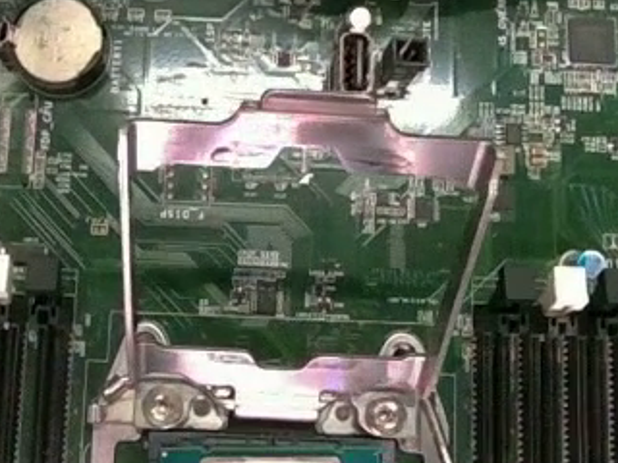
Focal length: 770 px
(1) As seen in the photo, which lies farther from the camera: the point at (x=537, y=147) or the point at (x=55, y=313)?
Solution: point at (x=537, y=147)
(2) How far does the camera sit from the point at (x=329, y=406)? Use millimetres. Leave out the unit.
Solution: 160
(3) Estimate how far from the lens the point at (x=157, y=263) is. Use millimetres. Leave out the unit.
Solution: 166
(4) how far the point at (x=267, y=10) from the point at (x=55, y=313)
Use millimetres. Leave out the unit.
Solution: 84
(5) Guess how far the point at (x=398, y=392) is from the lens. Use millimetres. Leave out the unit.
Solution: 163
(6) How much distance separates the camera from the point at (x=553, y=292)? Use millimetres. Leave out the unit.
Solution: 158
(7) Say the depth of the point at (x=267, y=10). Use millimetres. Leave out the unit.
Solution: 178
